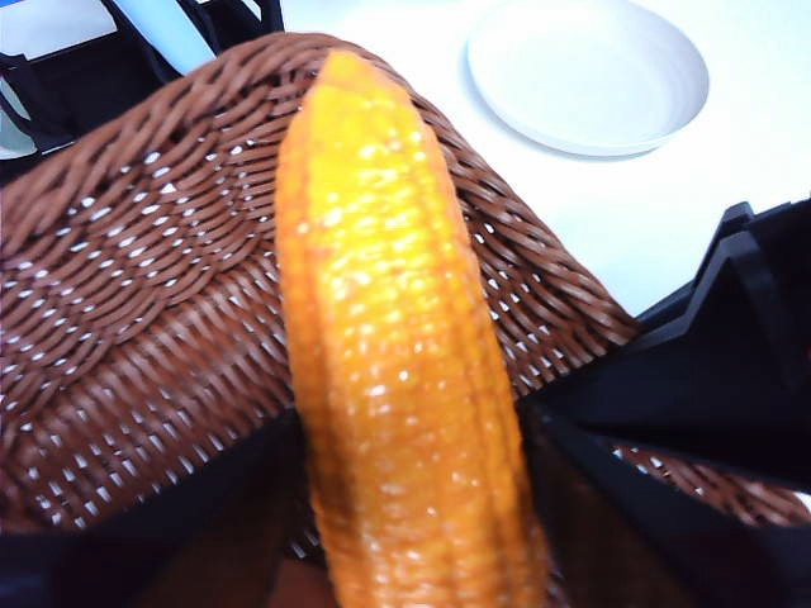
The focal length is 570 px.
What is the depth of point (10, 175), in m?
0.405
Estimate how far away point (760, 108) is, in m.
0.507
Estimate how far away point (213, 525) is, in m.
0.101
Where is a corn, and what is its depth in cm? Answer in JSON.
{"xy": [394, 356], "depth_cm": 12.9}
